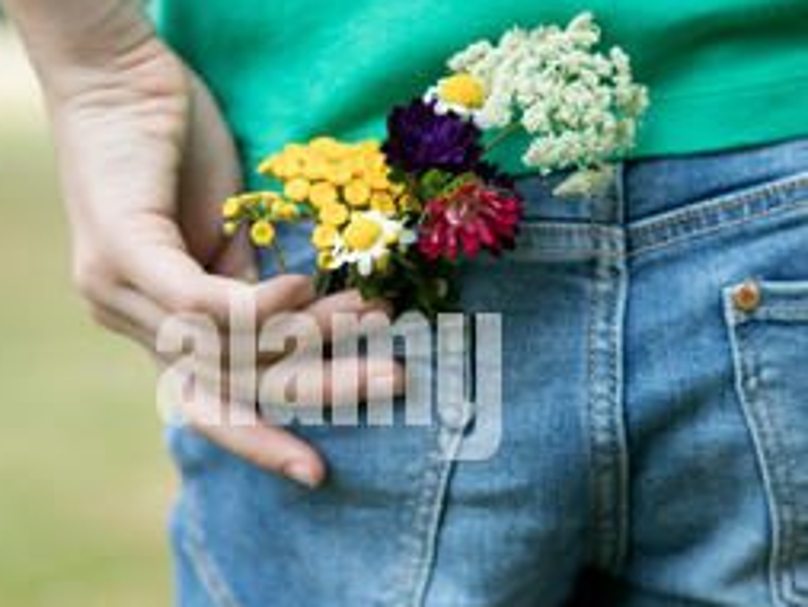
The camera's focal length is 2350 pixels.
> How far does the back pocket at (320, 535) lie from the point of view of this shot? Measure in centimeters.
95.0 centimeters.
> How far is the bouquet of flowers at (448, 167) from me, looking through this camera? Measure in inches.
I'd estimate 34.8 inches.
